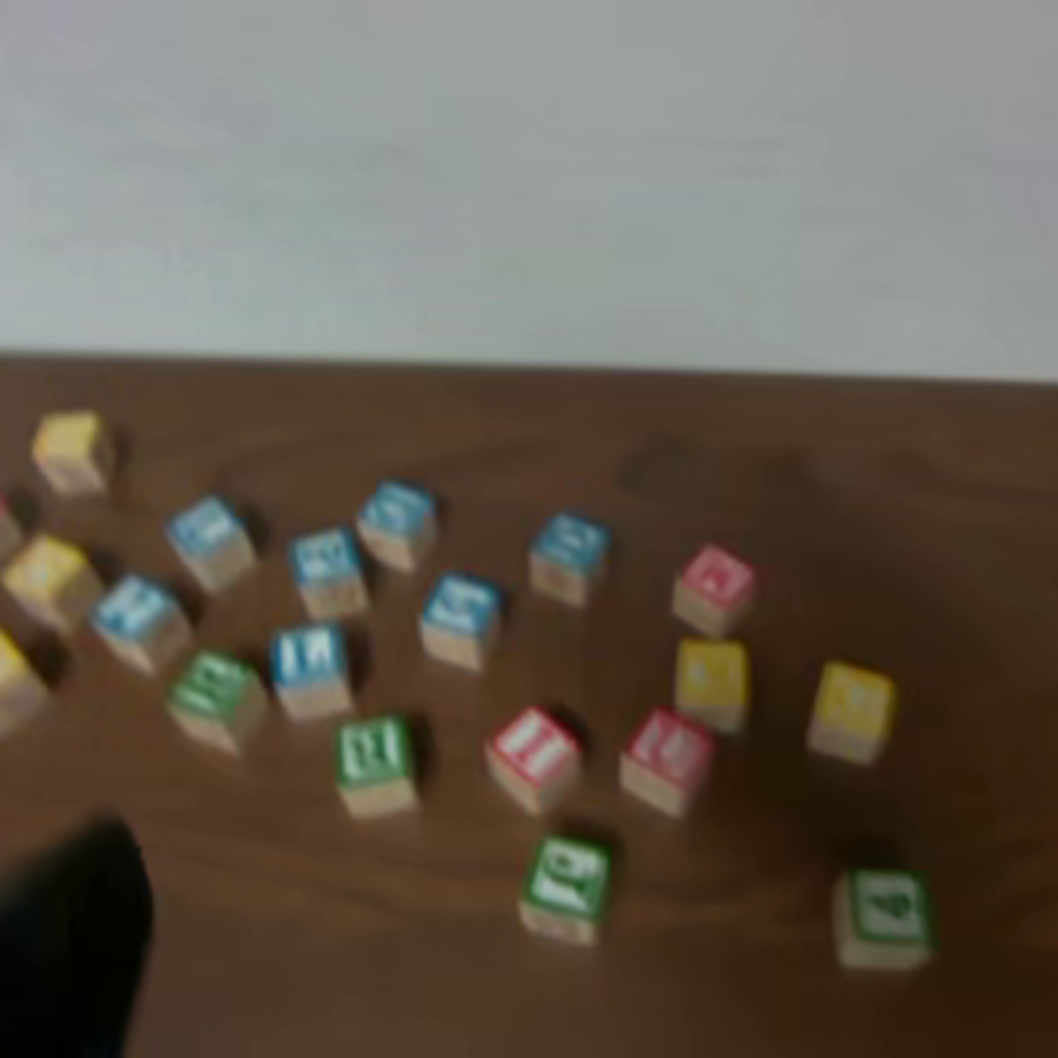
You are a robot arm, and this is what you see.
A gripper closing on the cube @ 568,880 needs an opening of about 3.3 centimetres.
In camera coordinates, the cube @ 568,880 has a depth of 38.3 centimetres.
